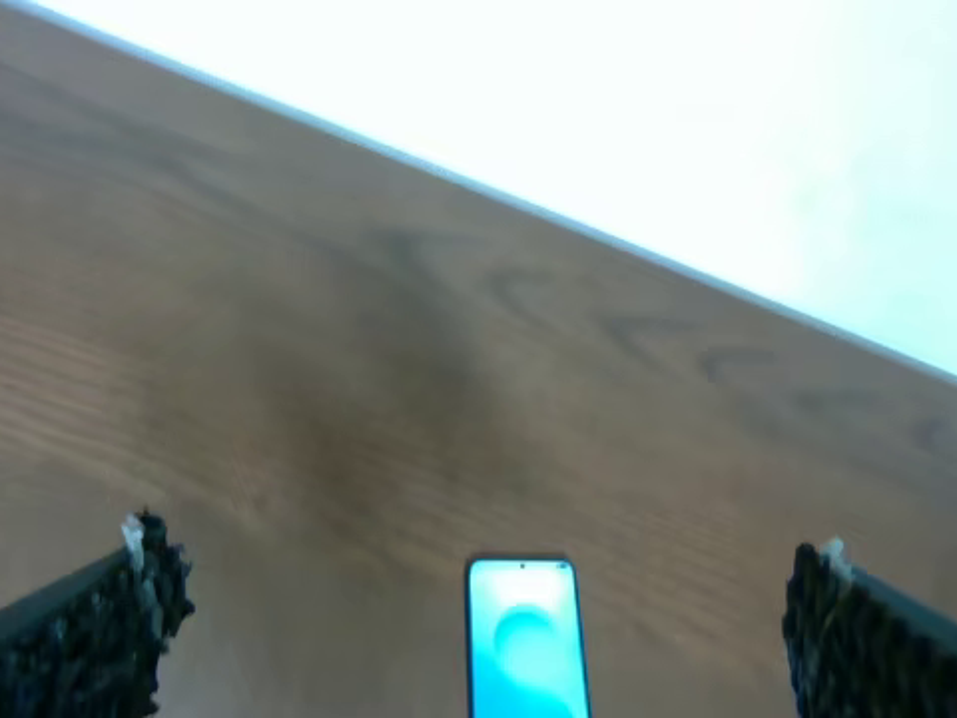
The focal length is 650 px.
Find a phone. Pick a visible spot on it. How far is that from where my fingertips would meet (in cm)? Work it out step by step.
Where the fingertips would meet: at (483, 588), depth ≈ 9.5 cm
Phone: at (527, 657), depth ≈ 39.4 cm
Forward = object depth - fingertip depth = 39.4 - 9.5 = 29.9 cm
Right of the fingertips ≈ 2.4 cm
Down from the fingertips ≈ 14.8 cm
Straight-line distance = sqrt(forward^2 + right^2 + down^2) = sqrt(29.9^2 + 2.4^2 + 14.8^2) = 33.4 cm
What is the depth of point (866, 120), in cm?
47.4
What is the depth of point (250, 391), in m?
0.430
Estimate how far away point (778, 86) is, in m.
0.467
